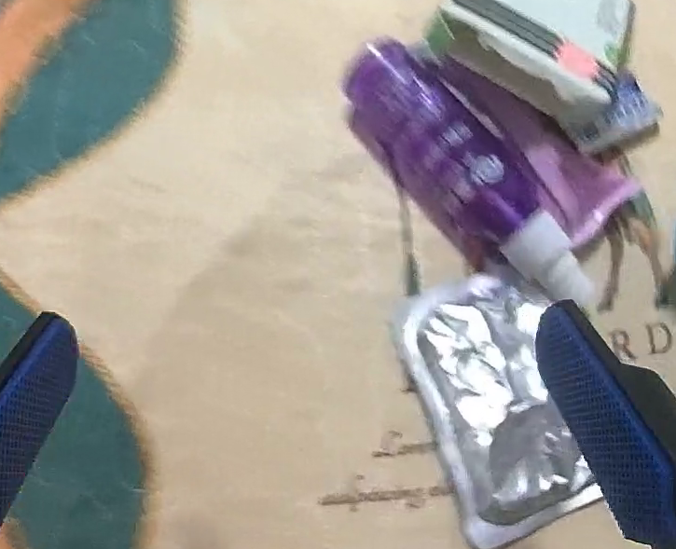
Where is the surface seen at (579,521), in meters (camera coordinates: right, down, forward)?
(0.088, 0.095, 0.186)

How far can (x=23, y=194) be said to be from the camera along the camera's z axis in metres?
0.216

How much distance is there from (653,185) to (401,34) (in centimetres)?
13.6

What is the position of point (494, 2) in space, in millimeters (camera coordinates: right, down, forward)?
(62, -102, 197)

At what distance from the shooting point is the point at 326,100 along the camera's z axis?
23.6cm

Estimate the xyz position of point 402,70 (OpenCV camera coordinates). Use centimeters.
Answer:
(2.5, -7.6, 20.6)

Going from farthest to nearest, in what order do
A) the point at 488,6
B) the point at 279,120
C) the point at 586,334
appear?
the point at 279,120, the point at 488,6, the point at 586,334

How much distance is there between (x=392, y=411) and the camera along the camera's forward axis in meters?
0.200

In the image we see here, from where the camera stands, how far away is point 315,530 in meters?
0.187

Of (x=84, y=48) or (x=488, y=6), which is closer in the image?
(x=488, y=6)

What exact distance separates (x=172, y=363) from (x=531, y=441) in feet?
0.424

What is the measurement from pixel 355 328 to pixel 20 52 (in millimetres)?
205

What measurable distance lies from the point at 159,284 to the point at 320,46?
0.127 metres

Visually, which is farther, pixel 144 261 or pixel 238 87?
pixel 238 87

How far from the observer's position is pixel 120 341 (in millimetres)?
203

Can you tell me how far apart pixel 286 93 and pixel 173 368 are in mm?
124

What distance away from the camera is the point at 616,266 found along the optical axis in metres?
0.217

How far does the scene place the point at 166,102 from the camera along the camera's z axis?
0.766ft

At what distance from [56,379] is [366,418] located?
0.396ft

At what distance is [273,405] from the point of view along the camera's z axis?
0.200 m

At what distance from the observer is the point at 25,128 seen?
22.5 cm

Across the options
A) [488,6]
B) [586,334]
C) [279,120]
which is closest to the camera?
[586,334]
